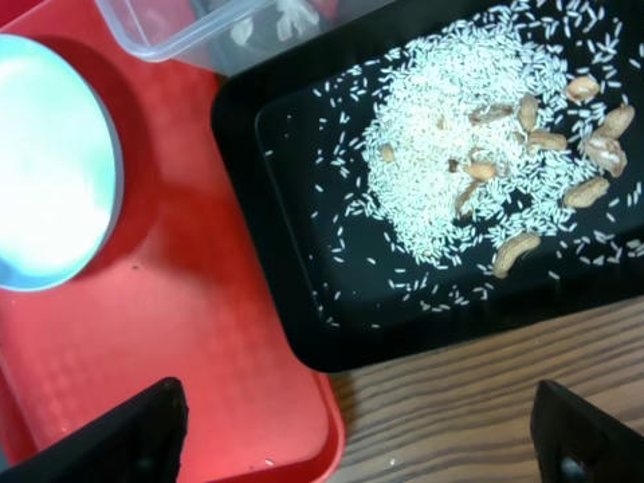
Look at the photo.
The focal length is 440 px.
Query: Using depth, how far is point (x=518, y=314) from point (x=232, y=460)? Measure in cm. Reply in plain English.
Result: From point (x=518, y=314) to point (x=232, y=460) it is 24.2 cm.
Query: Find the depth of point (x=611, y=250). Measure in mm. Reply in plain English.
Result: From the lens, point (x=611, y=250) is about 242 mm away.
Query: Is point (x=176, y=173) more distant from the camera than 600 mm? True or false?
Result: False
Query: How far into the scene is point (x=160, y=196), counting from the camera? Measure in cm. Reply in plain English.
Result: The camera sees point (x=160, y=196) at a depth of 32.6 cm.
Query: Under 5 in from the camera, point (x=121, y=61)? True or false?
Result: False
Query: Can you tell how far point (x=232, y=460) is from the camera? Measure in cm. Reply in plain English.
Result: Point (x=232, y=460) appears at a camera distance of 34.1 cm.
